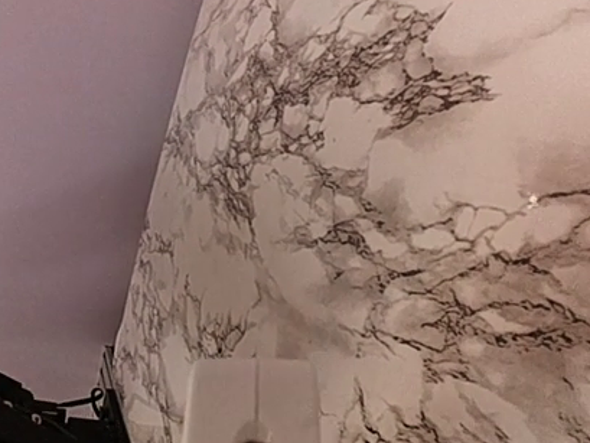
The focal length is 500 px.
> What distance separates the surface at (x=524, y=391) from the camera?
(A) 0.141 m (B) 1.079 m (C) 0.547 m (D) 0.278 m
A
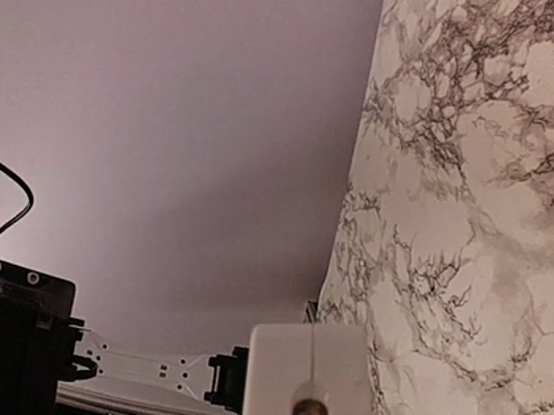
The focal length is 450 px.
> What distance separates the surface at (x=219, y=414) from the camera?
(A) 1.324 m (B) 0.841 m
B
